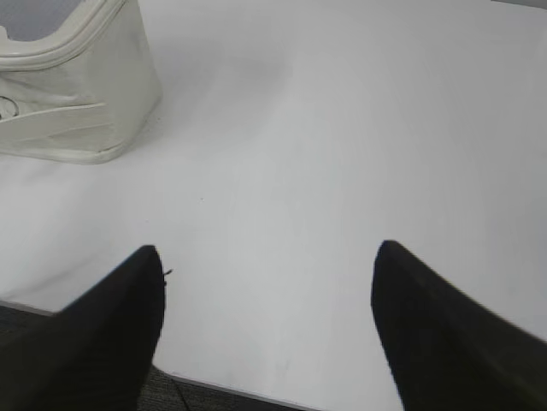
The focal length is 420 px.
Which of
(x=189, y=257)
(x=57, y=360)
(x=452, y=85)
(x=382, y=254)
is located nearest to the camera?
(x=57, y=360)

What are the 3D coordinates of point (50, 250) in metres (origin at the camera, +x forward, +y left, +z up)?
(0.368, 0.195, -0.052)

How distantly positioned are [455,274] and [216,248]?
0.668ft

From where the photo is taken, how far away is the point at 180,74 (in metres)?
0.500

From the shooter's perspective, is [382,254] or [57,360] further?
[382,254]

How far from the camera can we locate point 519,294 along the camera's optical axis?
344 mm

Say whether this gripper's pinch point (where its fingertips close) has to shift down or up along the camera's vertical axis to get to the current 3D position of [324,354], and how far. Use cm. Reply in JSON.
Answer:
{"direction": "down", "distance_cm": 9.8}

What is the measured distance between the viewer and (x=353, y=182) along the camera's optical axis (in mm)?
409

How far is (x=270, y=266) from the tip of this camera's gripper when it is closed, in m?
0.240

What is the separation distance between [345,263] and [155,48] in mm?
360

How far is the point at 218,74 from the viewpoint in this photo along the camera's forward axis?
1.638 ft

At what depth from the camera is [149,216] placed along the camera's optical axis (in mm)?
387

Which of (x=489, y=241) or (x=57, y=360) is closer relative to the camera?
(x=57, y=360)

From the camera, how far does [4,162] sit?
1.390ft

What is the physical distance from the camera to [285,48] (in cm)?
52.8

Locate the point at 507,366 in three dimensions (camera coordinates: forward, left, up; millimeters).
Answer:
(64, -35, -27)

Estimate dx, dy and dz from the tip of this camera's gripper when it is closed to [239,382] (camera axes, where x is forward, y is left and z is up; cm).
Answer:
(18.5, 2.5, -11.4)

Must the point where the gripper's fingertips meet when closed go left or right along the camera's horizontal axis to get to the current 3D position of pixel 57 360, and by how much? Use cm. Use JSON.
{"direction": "left", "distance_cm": 3.4}

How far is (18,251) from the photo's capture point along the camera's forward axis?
14.46 inches

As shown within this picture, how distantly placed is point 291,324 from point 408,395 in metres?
0.238

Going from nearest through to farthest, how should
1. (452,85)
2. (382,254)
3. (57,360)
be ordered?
(57,360), (382,254), (452,85)

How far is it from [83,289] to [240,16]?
1.307 ft

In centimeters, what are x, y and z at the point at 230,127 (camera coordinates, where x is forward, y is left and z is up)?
(45.1, 4.9, 6.8)

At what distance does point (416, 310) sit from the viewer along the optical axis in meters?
0.092

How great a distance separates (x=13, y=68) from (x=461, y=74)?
0.456 meters

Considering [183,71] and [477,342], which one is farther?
[183,71]

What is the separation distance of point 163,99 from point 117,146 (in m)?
0.085
